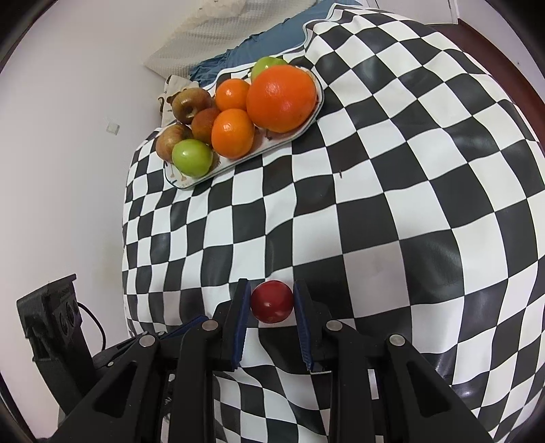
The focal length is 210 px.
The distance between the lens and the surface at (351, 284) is 5 in.
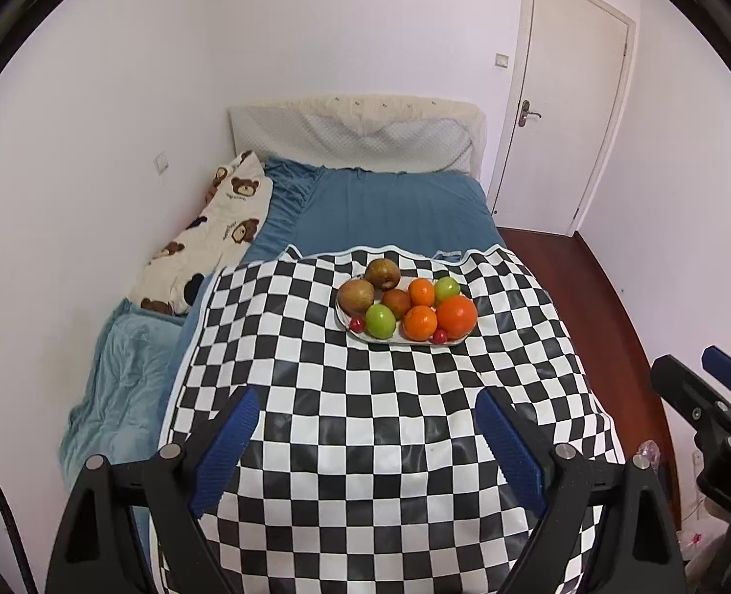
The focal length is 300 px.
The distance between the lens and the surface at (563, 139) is 59 in.
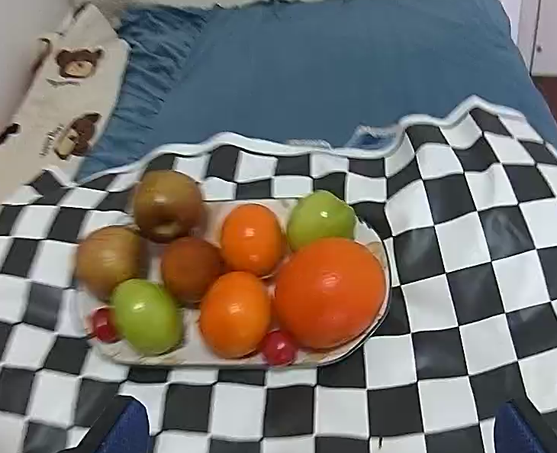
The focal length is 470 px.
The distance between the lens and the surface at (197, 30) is 57 in.
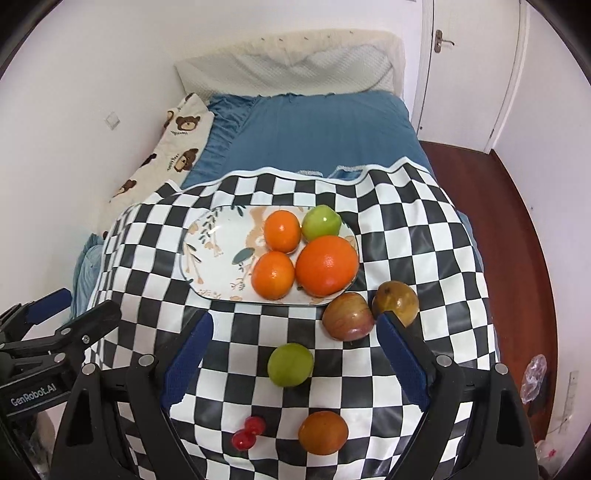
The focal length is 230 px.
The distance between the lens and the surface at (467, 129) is 51 in.
